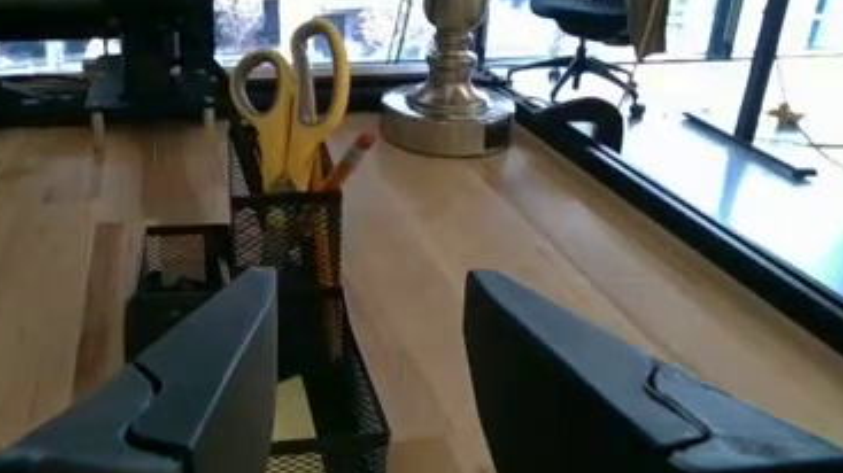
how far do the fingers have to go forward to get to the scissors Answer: 29cm
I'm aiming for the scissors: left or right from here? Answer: Left
